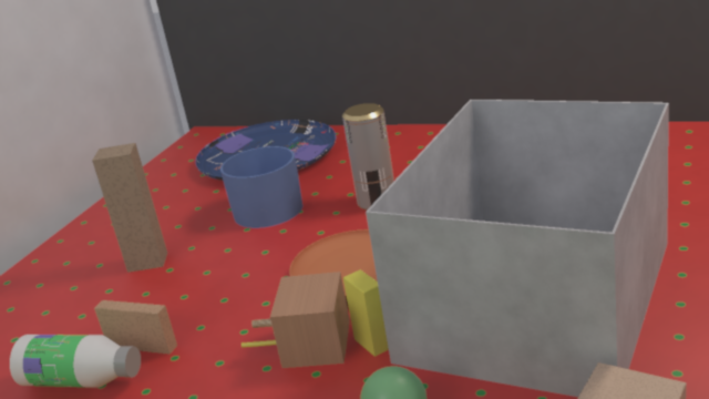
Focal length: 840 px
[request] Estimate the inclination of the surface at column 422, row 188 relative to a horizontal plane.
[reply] 90 degrees
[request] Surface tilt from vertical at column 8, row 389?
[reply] 90 degrees
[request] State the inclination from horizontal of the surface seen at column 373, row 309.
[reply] 90 degrees
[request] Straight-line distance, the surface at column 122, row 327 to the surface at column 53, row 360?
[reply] 8.1 centimetres
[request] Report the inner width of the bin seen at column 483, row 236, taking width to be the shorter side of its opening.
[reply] 20.8 centimetres
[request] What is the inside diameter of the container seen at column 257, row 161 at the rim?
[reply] 9.5 centimetres
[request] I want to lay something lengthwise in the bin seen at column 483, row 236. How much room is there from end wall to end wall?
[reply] 27.0 centimetres
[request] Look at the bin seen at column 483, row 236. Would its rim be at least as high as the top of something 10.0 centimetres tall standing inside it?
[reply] yes
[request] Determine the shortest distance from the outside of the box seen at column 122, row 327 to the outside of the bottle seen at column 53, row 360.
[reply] 2.6 centimetres
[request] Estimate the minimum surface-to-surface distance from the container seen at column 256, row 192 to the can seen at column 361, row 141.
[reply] 7.6 centimetres
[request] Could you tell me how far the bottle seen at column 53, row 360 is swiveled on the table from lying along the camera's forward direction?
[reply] 73 degrees
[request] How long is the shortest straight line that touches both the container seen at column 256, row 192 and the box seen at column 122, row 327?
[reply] 25.3 centimetres
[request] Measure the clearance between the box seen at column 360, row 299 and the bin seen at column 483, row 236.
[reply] 0.9 centimetres
